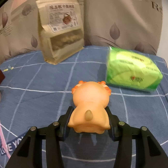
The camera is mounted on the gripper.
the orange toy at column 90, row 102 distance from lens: 9.1 cm
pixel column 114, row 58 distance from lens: 14.1 cm
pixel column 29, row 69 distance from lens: 25.0 cm
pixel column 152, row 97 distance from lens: 14.3 cm
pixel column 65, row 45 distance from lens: 24.8 cm
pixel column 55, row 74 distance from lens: 21.6 cm
